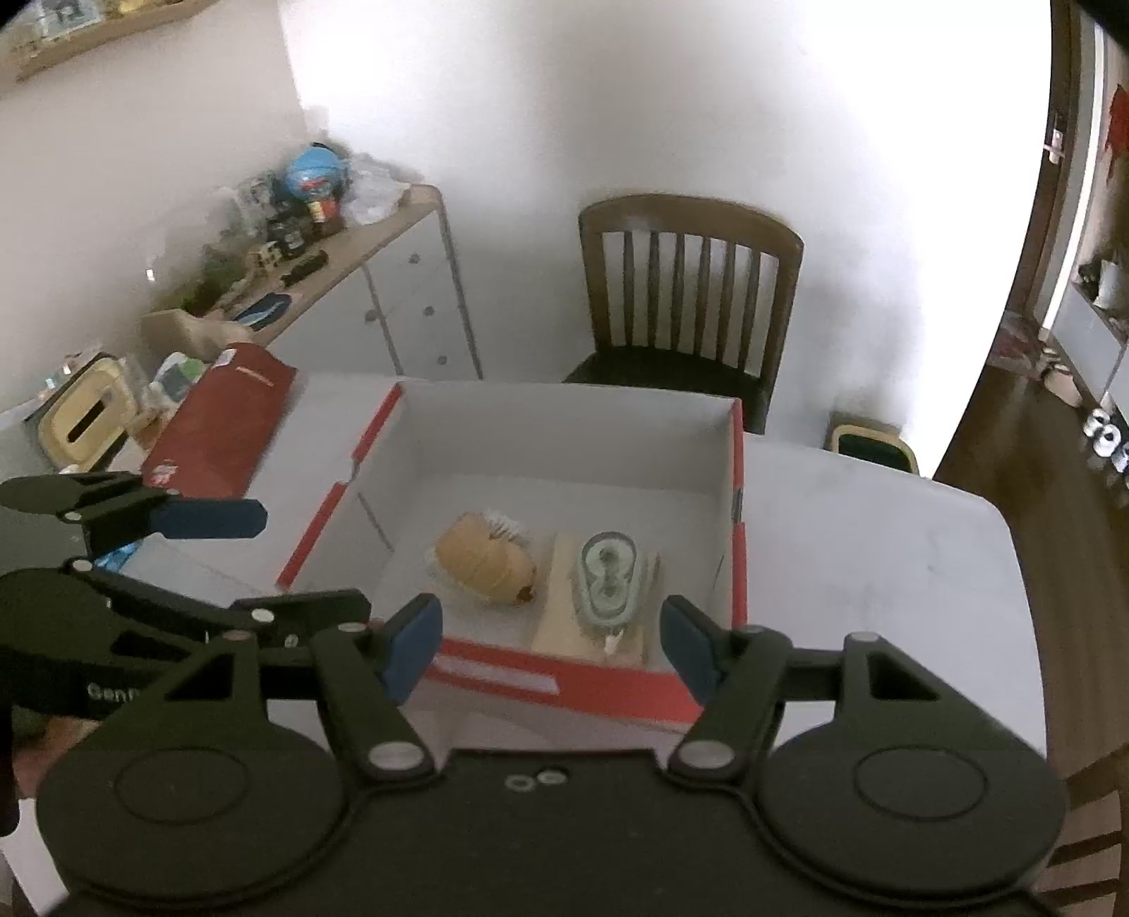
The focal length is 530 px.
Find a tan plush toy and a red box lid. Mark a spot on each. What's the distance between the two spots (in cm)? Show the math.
Tan plush toy: pixel (484, 561), depth ≈ 36.1 cm
Red box lid: pixel (226, 424), depth ≈ 54.2 cm
Difference in the image plane ≈ 36.7 cm
Depth difference = 54.2 - 36.1 = 18.1 cm
Total distance = sqrt(difference in the image plane^2 + depth difference^2) = sqrt(36.7^2 + 18.1^2) = 40.9 cm
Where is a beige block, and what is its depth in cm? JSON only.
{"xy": [558, 621], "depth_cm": 35.6}
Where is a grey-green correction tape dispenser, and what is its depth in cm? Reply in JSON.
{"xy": [607, 579], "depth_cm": 35.5}
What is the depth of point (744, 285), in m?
0.971
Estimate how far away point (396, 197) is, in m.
1.018
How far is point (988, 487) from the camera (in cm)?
134.4
